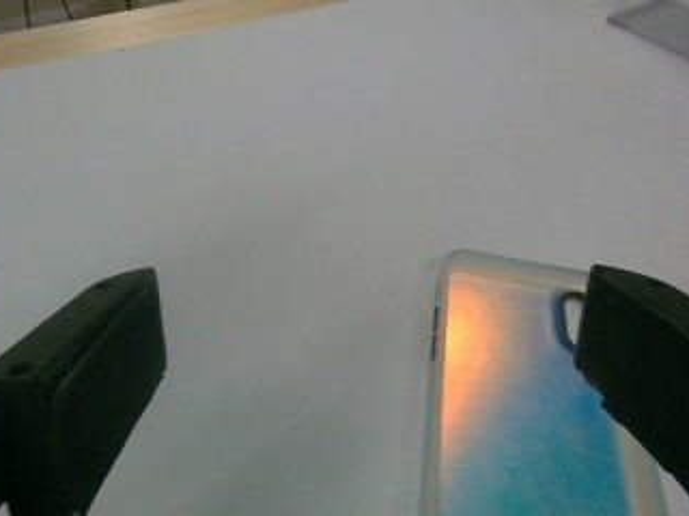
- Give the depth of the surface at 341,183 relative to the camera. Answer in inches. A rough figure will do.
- 9 in.
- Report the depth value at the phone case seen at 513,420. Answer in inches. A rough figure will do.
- 7 in.
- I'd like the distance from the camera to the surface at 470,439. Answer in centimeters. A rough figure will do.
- 16 cm.
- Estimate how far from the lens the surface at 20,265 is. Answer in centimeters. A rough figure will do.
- 19 cm.
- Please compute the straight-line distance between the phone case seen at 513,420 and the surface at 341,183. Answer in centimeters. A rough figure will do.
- 13 cm.
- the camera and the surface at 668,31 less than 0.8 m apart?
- Yes.
